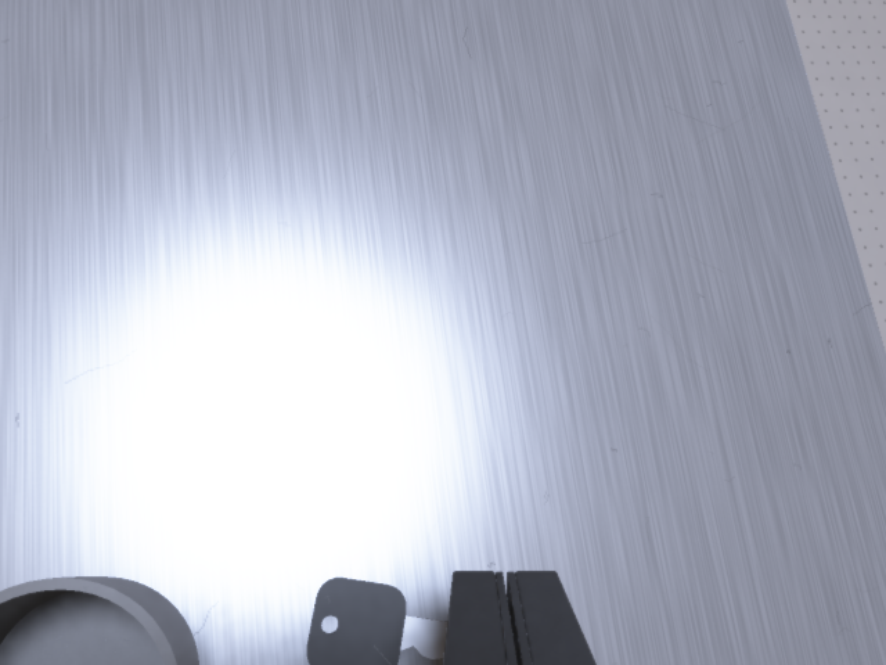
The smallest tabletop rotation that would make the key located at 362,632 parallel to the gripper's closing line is 9°.
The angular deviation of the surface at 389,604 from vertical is 90°.
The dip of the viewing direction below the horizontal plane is 71°.
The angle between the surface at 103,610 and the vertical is 90°.
